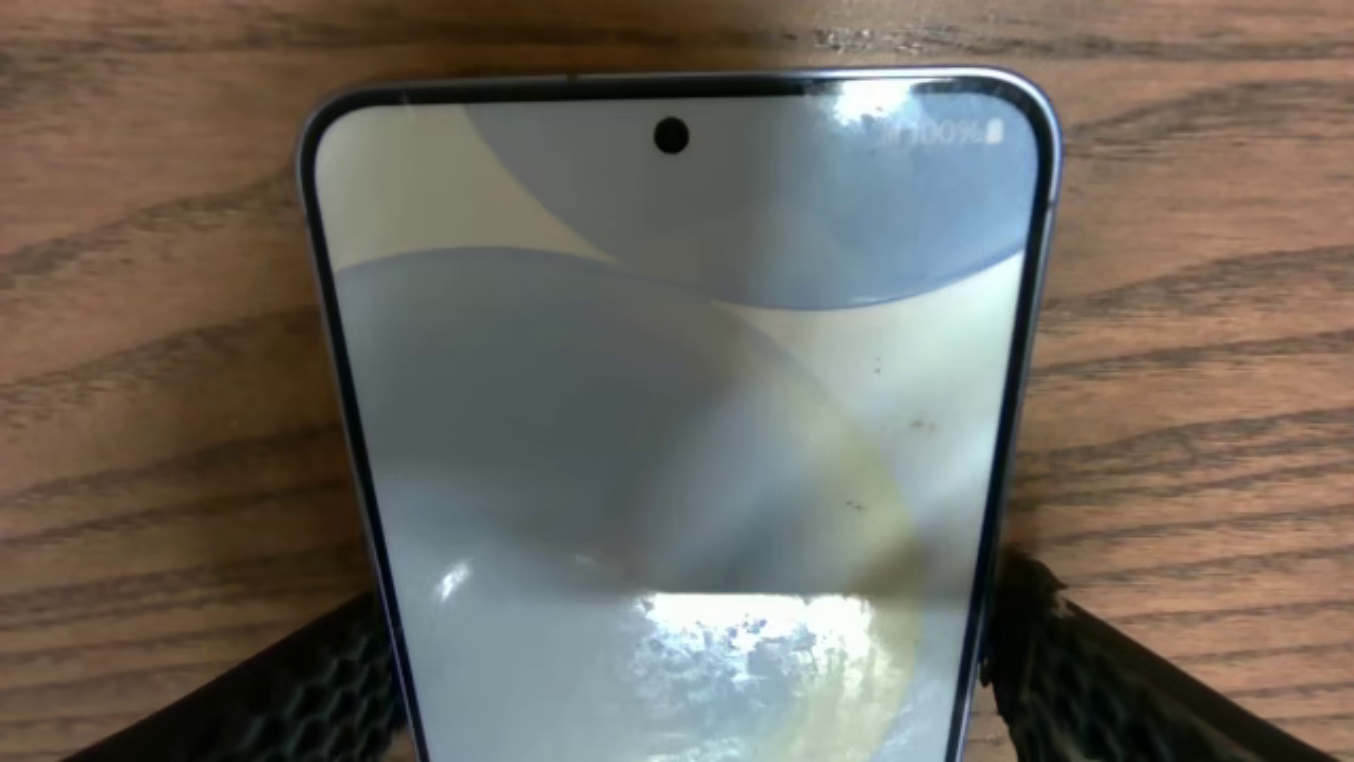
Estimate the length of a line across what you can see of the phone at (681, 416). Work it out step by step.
Actual span ~ 7.8 cm
Edges: (345, 422), (1016, 412)
Apparent span = sqrt((1016 - 345)**2 + (422 - 412)**2) = 671 px
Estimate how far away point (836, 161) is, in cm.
6.9
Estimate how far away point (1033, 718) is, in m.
0.083
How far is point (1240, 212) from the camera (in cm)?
7.7
